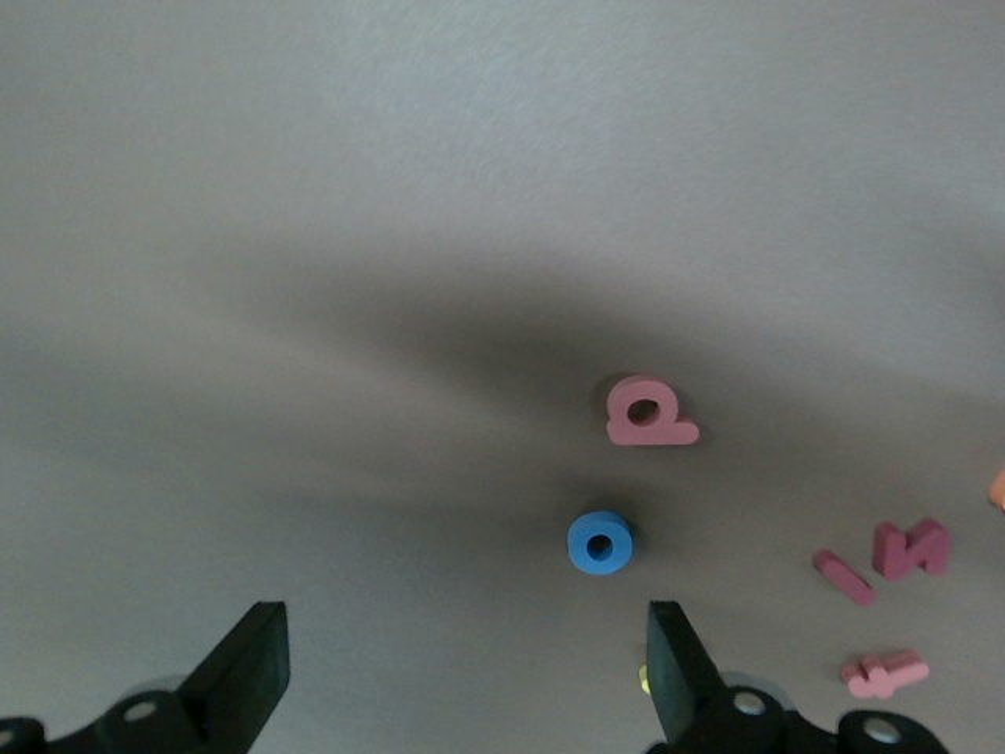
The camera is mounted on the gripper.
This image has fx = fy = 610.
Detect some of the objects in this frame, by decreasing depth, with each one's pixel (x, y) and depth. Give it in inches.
1. blue foam ring: [600, 542]; 9.5 in
2. pink foam letter: [828, 563]; 9.3 in
3. pink foam letter: [897, 553]; 9.1 in
4. pink foam letter: [665, 426]; 8.5 in

